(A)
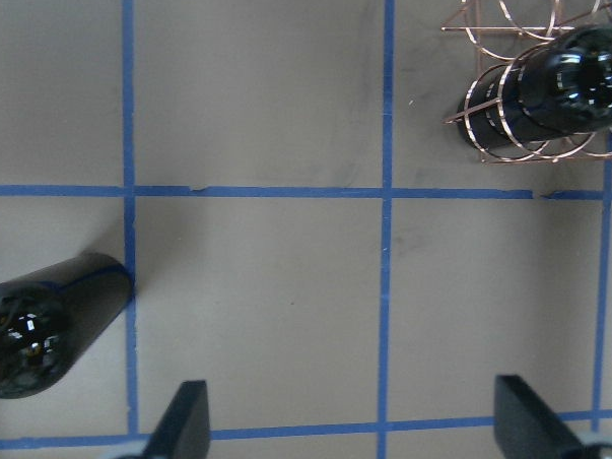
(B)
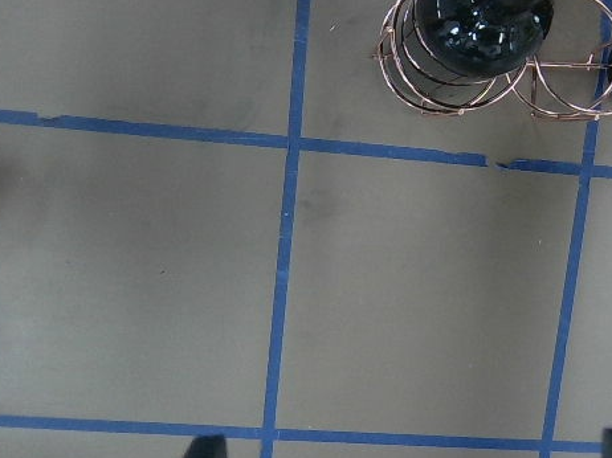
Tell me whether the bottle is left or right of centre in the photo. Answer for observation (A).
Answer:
Left
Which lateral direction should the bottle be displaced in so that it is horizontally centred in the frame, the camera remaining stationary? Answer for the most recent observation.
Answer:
Left
